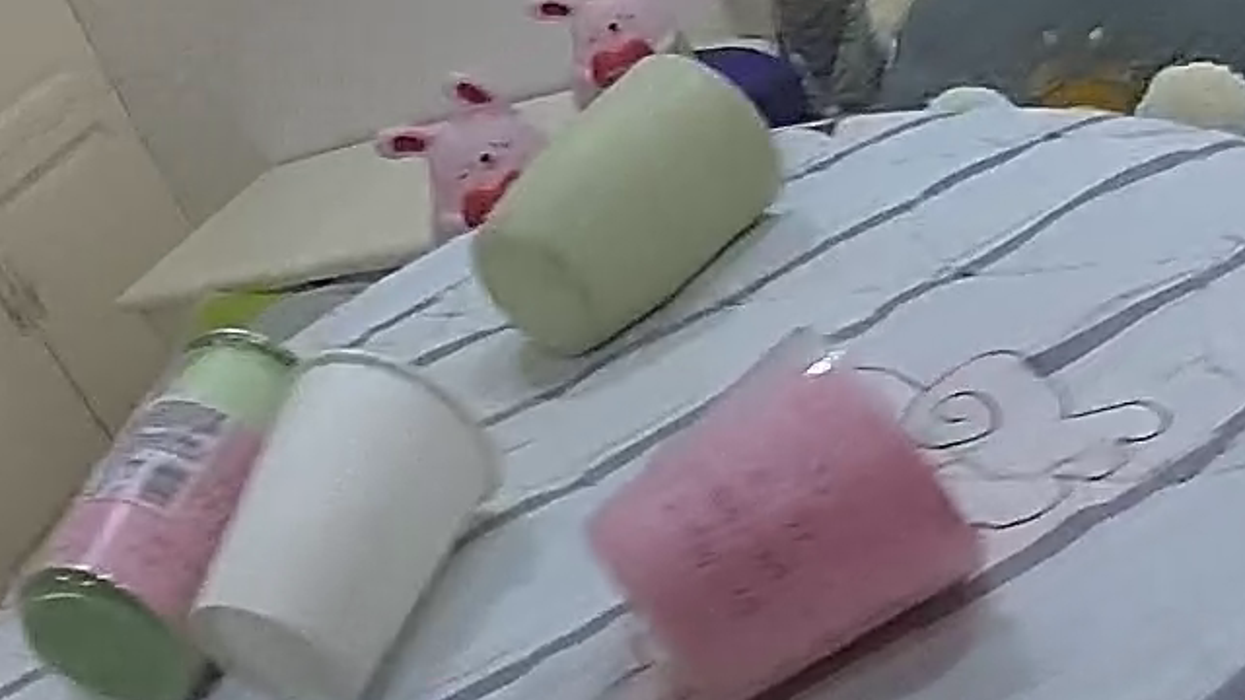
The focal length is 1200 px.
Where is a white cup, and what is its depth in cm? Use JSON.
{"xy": [374, 473], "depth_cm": 32.0}
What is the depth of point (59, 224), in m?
1.83
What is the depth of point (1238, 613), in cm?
24.1
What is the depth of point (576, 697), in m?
0.30
